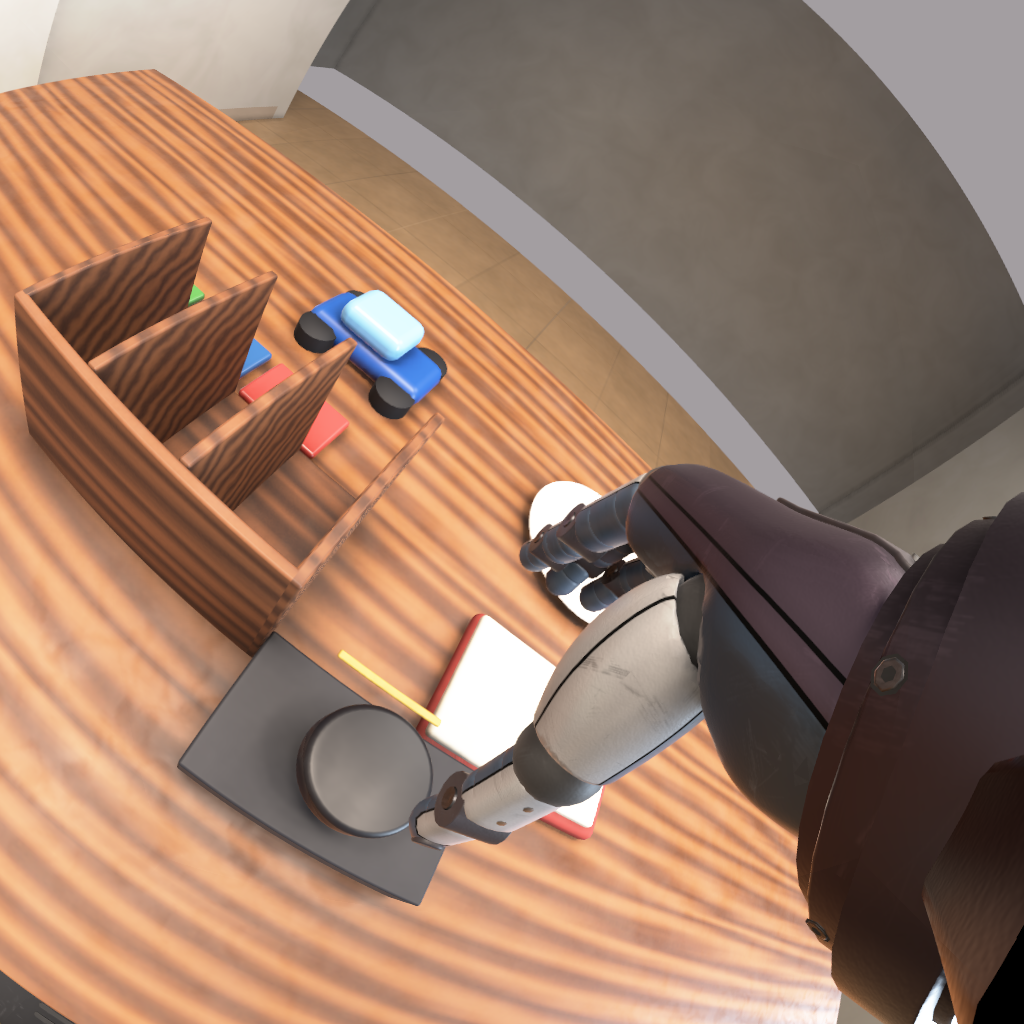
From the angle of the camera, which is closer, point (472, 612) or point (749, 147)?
point (472, 612)

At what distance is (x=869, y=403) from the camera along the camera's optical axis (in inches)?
145.99

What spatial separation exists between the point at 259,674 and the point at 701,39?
444.2 cm

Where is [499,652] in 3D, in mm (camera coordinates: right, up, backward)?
(-10, -111, -394)

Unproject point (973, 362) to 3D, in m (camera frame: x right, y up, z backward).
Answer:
(4.029, 1.305, -3.053)

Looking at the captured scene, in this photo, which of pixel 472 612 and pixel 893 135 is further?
pixel 893 135

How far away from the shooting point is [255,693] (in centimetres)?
25.0

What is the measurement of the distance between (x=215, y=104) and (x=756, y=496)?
3.04m

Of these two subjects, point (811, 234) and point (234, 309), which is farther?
point (811, 234)

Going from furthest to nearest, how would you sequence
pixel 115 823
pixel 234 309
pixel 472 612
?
pixel 472 612
pixel 234 309
pixel 115 823

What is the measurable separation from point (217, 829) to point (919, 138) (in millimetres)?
4855

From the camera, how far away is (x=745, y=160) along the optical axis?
2944mm

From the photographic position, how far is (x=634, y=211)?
350.2 cm

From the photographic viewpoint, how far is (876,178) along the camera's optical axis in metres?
2.60

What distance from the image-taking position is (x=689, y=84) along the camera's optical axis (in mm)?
2707

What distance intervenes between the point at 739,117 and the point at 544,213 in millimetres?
1791

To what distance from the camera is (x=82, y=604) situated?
0.780 feet

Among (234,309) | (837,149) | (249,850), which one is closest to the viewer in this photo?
(249,850)

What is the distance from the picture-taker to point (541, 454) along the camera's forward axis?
0.61 m

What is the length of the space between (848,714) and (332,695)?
0.29 m

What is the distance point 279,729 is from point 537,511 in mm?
342

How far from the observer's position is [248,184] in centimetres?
52.9

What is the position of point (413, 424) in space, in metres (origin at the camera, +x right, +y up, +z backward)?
(-0.098, 0.087, -0.500)
